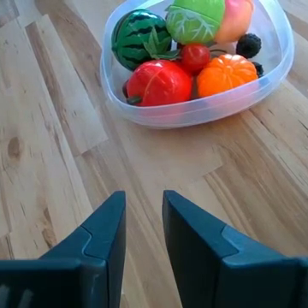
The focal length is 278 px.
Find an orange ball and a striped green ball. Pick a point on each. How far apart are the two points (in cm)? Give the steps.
Orange ball: pixel (227, 75), depth: about 25.4 cm
Striped green ball: pixel (141, 36), depth: about 27.5 cm
Gap in the image plane: about 8.9 cm
Depth gap = 27.5 - 25.4 = 2.1 cm
Total distance = sqrt(gap in the image plane^2 + depth gap^2) = sqrt(8.9^2 + 2.1^2) = 9.1 cm
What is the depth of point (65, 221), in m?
0.275
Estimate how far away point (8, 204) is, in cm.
30.6
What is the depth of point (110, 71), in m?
0.323
